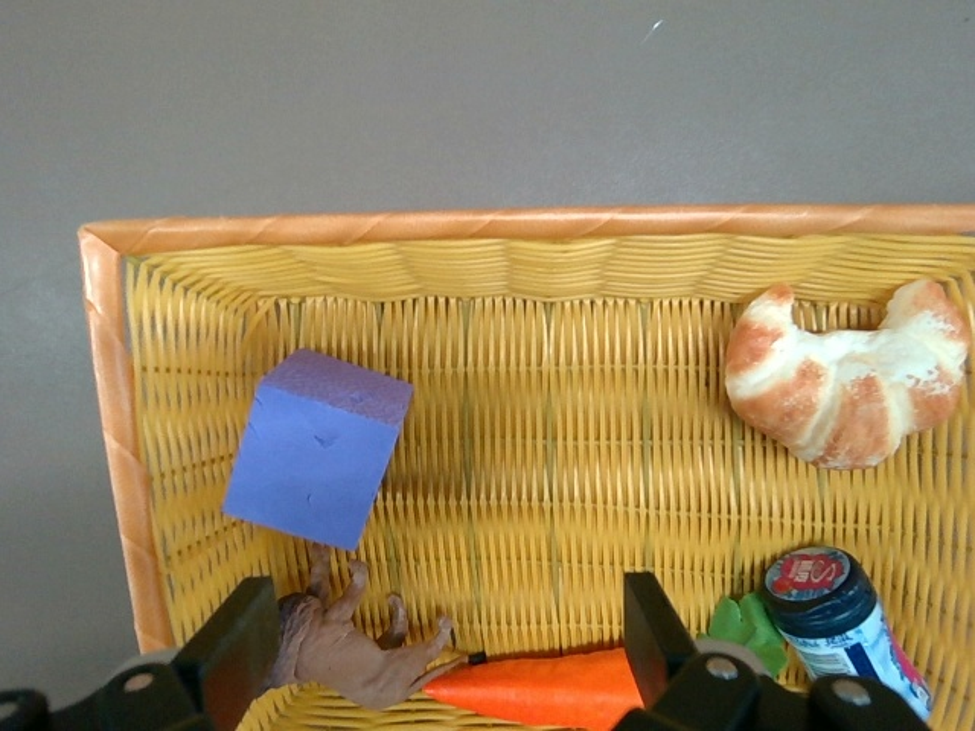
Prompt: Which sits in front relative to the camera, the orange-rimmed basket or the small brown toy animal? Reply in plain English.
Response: Going with the orange-rimmed basket.

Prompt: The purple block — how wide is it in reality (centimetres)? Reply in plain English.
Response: It measures about 5.8 cm.

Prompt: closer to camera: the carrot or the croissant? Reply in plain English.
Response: The croissant is closest.

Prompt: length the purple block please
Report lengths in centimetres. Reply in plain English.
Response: Probably 8.2 cm.

